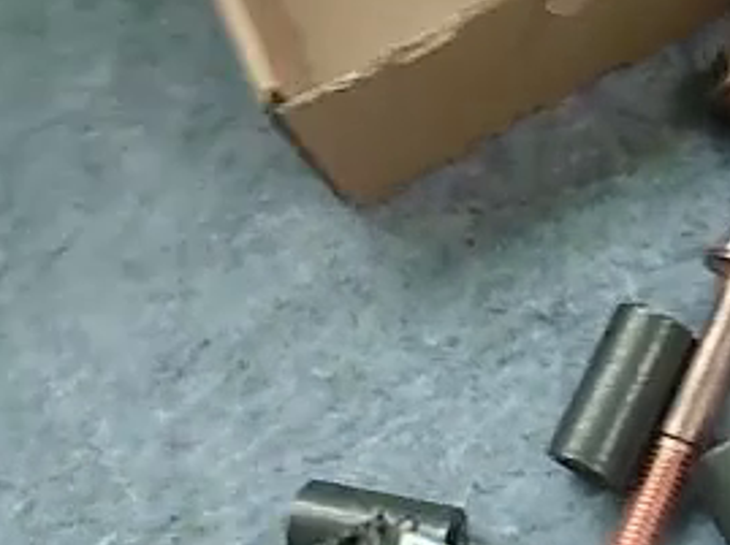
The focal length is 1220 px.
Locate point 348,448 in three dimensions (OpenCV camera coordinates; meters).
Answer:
(-0.004, 0.039, 0.267)

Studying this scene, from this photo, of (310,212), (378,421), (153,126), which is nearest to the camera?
(378,421)

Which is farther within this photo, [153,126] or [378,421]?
[153,126]

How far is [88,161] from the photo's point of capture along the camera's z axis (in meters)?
0.32

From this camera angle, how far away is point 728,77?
0.826ft

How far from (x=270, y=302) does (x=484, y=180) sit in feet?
0.19

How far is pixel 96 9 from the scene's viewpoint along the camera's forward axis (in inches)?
13.41

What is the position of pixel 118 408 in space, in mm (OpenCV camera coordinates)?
(-58, 32, 291)

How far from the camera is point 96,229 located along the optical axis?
12.30 inches

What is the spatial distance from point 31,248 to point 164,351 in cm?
5.0

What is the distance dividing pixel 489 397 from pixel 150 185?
10.6cm

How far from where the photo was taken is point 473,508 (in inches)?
9.92

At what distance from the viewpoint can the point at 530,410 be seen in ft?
0.84

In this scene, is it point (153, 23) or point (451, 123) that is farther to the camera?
point (153, 23)

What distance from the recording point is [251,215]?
0.979 ft

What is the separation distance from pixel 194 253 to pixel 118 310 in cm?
2.3

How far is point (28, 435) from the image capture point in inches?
11.68

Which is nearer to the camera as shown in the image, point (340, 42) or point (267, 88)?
point (267, 88)

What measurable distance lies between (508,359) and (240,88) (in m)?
0.10

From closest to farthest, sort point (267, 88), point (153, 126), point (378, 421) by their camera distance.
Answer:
1. point (267, 88)
2. point (378, 421)
3. point (153, 126)

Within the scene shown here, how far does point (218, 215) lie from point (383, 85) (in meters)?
0.07

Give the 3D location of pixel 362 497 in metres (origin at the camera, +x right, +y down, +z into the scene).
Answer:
(-0.001, 0.046, 0.247)

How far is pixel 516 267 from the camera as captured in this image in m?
0.27
